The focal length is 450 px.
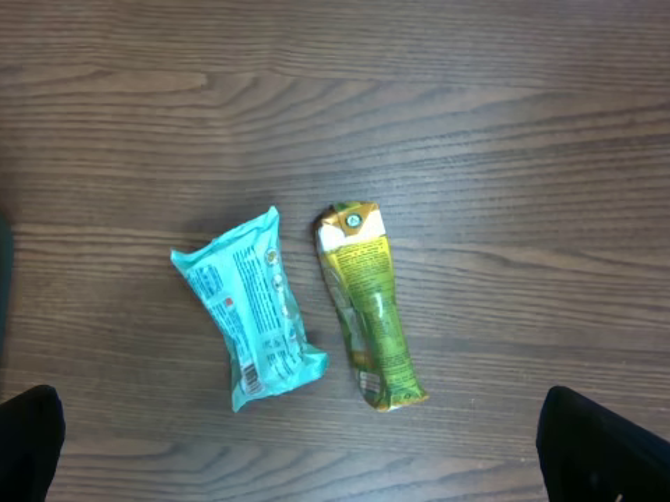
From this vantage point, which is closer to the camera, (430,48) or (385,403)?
(385,403)

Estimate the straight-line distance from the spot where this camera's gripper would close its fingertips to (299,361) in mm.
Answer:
223

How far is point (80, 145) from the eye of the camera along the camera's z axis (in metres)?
0.33

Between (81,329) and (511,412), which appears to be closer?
(81,329)

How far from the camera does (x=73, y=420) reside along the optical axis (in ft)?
1.08

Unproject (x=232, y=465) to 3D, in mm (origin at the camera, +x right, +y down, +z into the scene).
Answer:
(-79, 164, 340)

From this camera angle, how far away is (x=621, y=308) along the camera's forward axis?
1.191 feet

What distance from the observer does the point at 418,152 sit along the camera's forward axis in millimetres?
351

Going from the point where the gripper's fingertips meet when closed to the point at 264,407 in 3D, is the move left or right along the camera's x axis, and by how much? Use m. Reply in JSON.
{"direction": "left", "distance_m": 0.044}

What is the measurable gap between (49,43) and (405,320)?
347 mm

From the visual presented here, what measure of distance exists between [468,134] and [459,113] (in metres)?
0.02

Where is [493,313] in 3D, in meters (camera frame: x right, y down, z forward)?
(0.119, 0.047, 0.355)

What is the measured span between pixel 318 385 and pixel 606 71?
12.75 inches

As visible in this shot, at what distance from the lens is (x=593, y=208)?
362 mm

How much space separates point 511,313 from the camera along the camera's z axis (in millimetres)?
356

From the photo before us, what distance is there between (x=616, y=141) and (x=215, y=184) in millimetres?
306

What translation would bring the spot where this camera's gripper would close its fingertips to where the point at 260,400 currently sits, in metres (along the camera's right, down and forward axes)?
(-0.047, 0.080, 0.247)

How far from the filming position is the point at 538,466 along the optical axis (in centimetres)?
9.0

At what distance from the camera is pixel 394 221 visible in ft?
1.15

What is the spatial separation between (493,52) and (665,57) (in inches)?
5.12

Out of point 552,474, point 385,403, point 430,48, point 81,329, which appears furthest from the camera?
point 430,48

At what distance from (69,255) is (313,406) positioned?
22.0cm

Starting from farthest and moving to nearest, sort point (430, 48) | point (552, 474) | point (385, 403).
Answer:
point (430, 48) > point (385, 403) > point (552, 474)

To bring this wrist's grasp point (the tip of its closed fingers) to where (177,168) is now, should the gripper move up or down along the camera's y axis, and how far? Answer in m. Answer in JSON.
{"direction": "up", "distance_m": 0.098}

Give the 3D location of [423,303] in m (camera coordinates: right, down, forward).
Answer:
(0.066, 0.040, 0.351)

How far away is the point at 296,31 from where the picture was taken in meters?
0.34

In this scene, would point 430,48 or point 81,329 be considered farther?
point 430,48
